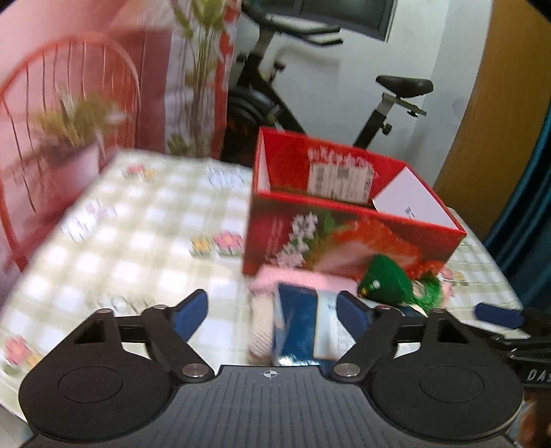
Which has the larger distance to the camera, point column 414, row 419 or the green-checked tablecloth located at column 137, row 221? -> green-checked tablecloth located at column 137, row 221
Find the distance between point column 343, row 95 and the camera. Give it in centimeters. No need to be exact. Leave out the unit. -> 116
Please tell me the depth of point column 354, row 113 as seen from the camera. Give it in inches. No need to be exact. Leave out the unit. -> 47
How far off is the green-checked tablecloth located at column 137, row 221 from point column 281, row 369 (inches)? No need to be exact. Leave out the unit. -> 15
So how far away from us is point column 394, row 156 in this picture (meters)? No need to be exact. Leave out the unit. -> 1.26
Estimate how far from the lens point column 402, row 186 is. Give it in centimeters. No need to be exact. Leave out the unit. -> 46
